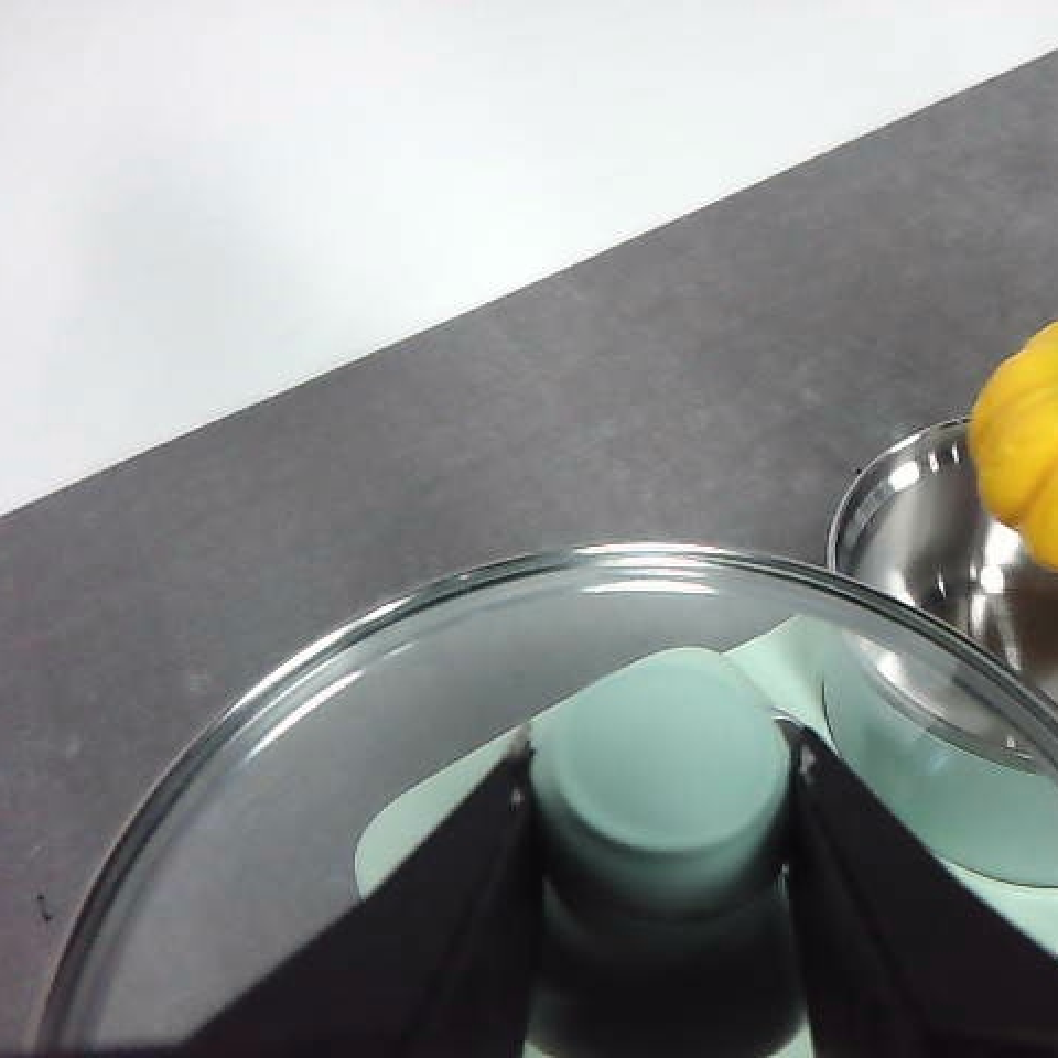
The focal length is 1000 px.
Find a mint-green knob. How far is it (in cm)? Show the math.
Pixel: (660, 770)
Endpoints: (641, 662), (688, 916)
Span in the image = √((688 - 641)² + (916 - 662)²) = 258 px
True span ≈ 2.7 cm
Distance from the camera = focal length · true span / span in the image = 1000 · 2.7 / 258 = 10.5 cm
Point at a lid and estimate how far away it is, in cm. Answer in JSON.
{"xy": [230, 869], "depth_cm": 15.5}
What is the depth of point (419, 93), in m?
0.596
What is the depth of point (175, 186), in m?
0.551
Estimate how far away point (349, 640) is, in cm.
17.5
